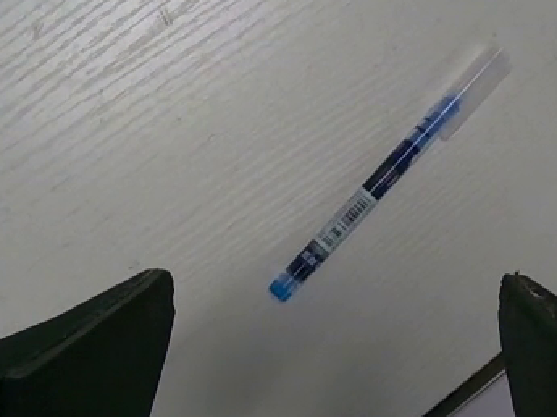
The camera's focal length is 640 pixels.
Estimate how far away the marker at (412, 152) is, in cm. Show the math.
Real size ≈ 14.5 cm
Edges: (279, 301), (503, 52)
Size in pixels = √((503 - 279)² + (301 - 52)²) = 335 px
Distance from the camera = focal length · real size / size in pixels = 640 · 14.5 / 335 = 27.7 cm
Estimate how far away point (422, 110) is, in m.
0.273
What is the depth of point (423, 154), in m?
0.275
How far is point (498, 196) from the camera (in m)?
0.285
